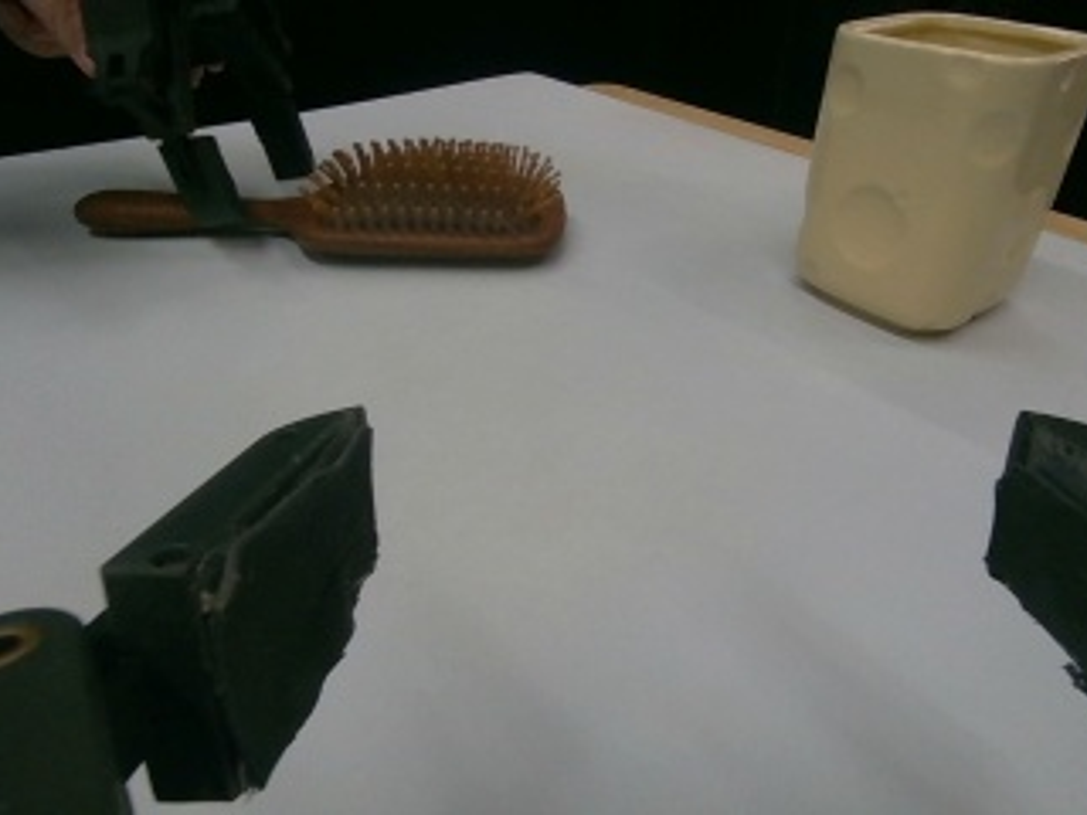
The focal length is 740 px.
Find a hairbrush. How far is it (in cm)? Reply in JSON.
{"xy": [419, 198], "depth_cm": 35.0}
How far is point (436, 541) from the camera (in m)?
0.211
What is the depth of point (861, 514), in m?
0.224
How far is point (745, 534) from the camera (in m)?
0.216
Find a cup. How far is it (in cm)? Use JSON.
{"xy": [956, 89], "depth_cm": 25.1}
